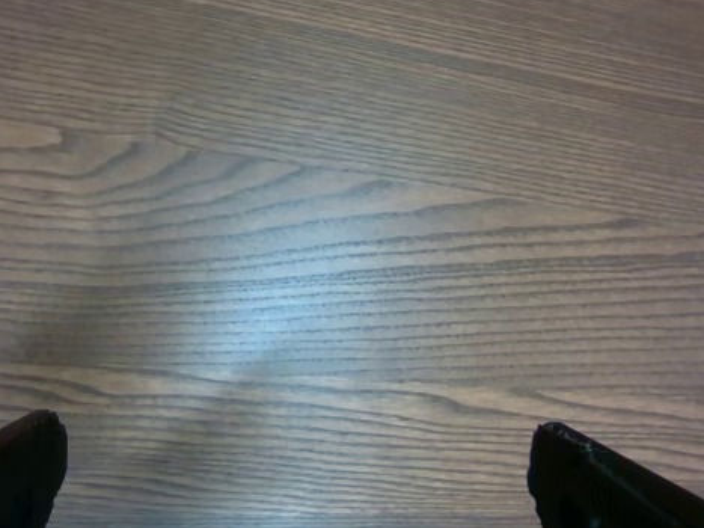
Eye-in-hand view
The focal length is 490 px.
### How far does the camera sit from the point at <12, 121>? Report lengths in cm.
23.6 cm

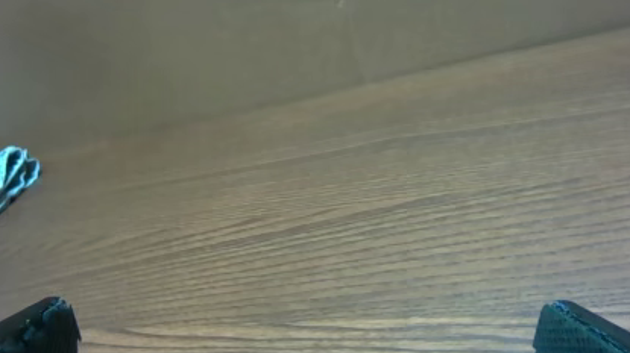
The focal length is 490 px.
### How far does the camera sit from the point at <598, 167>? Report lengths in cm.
36.9 cm

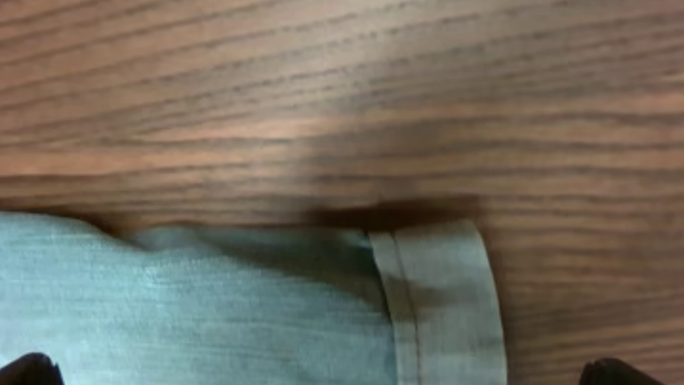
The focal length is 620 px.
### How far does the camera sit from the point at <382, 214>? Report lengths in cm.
21.7 cm

